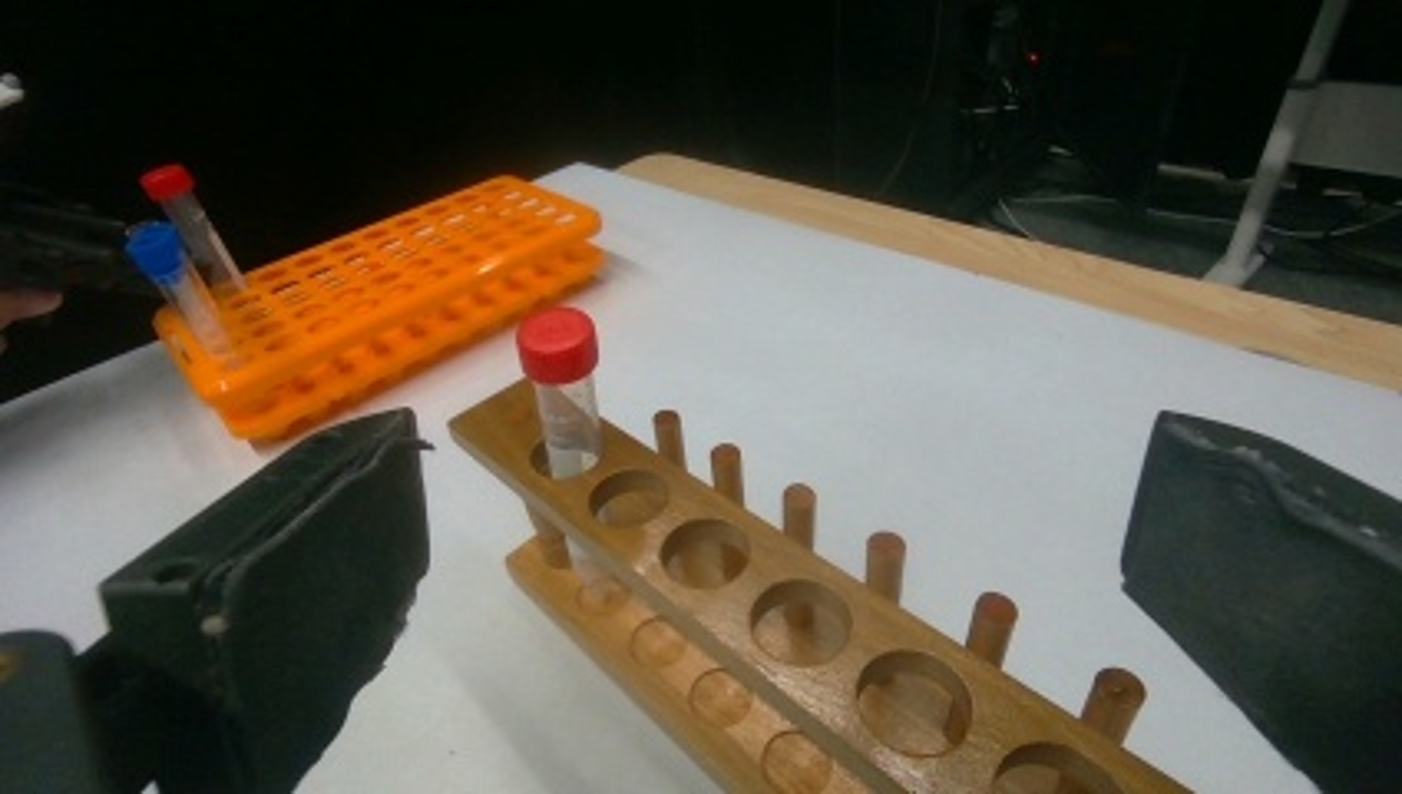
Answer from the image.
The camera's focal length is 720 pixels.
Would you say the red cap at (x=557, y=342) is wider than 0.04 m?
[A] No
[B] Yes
A

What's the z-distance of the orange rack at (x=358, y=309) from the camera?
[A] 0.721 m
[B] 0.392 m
B

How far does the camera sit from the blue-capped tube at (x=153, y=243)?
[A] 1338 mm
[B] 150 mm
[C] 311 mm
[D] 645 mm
C

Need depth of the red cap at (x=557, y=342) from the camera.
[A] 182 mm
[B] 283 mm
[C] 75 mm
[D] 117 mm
A

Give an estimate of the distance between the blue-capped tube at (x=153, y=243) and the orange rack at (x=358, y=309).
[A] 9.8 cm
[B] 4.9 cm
A

